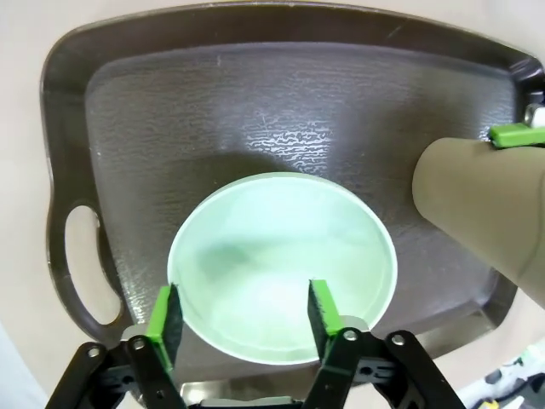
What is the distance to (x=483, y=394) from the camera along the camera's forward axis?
0.662 meters

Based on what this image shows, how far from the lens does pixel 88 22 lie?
0.468 ft

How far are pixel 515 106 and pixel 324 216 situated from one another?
0.226 meters

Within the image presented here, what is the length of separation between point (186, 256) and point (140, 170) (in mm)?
62

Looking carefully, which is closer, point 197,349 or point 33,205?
point 33,205

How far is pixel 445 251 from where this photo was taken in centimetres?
23.8

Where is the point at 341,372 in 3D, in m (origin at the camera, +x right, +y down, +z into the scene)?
(0.022, 0.049, 0.082)

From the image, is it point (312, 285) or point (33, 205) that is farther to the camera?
point (33, 205)

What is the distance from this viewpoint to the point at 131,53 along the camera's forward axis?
0.152 meters

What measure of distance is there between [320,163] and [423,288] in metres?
0.153

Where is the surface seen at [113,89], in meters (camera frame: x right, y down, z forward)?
(-0.093, -0.071, 0.159)

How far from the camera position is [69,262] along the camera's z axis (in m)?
0.172

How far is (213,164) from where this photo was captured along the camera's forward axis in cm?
18.2

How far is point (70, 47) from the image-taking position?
12.8 centimetres

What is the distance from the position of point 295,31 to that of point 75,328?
26.7 centimetres

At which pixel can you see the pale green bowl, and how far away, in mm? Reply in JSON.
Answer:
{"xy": [280, 256], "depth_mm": 178}

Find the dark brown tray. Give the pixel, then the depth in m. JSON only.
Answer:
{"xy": [255, 101], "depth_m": 0.175}

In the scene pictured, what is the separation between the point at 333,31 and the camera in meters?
0.162

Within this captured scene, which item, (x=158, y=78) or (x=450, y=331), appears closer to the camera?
(x=158, y=78)
